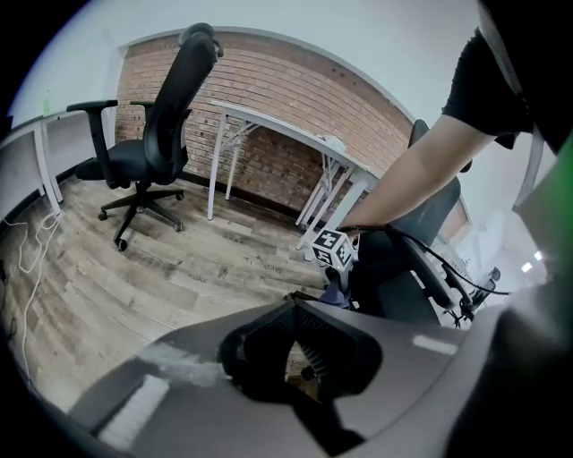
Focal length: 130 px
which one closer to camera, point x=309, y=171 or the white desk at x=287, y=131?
The white desk at x=287, y=131.
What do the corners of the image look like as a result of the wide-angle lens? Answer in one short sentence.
The corners are dark, with the scene curved by the fisheye view.
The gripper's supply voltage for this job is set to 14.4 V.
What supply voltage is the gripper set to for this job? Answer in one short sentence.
The gripper's supply voltage is set to 14.4 V.
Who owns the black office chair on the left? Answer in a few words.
Can't tell from the photo.
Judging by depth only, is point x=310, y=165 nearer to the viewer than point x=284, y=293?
No.
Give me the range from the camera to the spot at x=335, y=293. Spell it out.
Fourteen inches.
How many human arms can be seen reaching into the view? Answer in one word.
One
